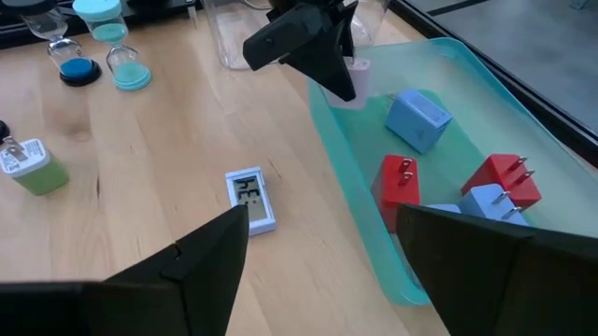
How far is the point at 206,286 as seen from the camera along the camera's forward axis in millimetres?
70

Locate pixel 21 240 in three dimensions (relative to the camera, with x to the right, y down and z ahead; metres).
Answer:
(-0.241, 0.063, 0.261)

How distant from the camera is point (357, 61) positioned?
0.30 meters

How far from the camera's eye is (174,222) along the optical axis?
27.6 cm

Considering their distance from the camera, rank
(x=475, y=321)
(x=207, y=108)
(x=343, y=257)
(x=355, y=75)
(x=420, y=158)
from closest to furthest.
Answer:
(x=475, y=321)
(x=343, y=257)
(x=355, y=75)
(x=420, y=158)
(x=207, y=108)

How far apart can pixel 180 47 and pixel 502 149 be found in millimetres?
430

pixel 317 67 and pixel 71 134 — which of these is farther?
pixel 71 134

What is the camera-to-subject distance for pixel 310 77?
0.28m

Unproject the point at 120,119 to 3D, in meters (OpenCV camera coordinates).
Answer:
(-0.206, -0.055, 0.347)

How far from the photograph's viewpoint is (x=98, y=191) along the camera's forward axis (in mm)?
291

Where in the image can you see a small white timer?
(250, 198)

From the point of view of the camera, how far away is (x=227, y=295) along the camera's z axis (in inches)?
3.28

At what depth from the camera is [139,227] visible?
272 millimetres

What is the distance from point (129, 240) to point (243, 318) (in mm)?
123

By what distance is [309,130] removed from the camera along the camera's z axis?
34.9 cm

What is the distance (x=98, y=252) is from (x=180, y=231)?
0.07m

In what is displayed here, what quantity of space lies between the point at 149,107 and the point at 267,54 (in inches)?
8.43
